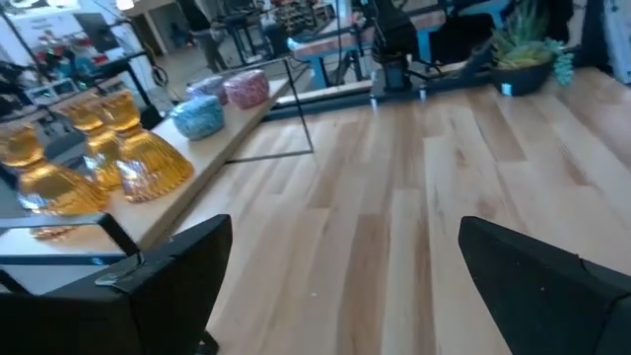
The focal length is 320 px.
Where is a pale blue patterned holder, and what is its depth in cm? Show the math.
Position in the image: (195, 114)
Edge pixels: (176, 129), (221, 106)
Size in pixels = √((221 - 176)² + (129 - 106)²) = 51 px
Real size ≈ 6.1 cm
Depth = focal length · real size / size in pixels = 320 · 6.1 / 51 = 38.3 cm
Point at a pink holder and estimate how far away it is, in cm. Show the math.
Position in the image: (246, 87)
Edge pixels: (229, 97), (267, 81)
Size in pixels = √((267 - 229)² + (97 - 81)²) = 41 px
Real size ≈ 5.9 cm
Depth = focal length · real size / size in pixels = 320 · 5.9 / 41 = 46.0 cm
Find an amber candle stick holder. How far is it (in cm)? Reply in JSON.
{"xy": [154, 168], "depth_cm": 29.5}
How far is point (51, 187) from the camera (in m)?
0.27
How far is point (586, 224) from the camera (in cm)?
31.9
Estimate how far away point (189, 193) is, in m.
0.30
